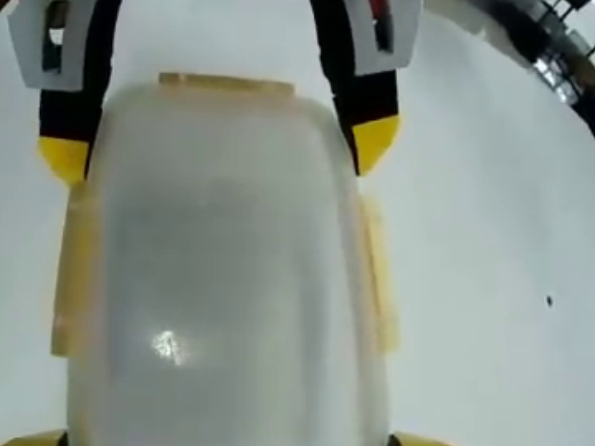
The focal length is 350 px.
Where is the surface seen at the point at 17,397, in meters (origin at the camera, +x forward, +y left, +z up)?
(0.117, 0.138, -0.084)

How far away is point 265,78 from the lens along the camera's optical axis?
10.57 inches

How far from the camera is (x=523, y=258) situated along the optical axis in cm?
28.9

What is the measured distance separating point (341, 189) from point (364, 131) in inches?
1.64

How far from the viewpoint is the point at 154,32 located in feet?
0.864

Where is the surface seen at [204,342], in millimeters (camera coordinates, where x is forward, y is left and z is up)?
(130, 36, -47)

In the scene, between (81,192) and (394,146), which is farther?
(394,146)

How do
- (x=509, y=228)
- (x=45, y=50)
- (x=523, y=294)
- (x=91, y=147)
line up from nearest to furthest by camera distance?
(x=45, y=50) → (x=91, y=147) → (x=523, y=294) → (x=509, y=228)

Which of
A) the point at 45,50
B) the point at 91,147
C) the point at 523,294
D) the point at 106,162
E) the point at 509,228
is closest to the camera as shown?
the point at 45,50

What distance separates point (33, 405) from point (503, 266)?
35.3 cm

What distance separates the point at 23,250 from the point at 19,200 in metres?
0.035

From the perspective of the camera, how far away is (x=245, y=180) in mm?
159

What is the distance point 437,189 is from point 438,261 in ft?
0.217

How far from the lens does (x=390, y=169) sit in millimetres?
266

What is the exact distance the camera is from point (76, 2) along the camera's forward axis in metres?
0.069

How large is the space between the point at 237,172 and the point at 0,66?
0.838 feet

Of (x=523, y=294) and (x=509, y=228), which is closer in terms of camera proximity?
(x=523, y=294)

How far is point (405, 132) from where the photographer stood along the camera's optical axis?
0.295 meters

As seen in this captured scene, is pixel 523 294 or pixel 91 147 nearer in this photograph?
pixel 91 147

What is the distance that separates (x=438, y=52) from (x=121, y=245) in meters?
0.473

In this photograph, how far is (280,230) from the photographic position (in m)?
0.157

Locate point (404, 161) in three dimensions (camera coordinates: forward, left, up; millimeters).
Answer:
(276, -88, 52)

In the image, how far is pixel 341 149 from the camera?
7.04 inches
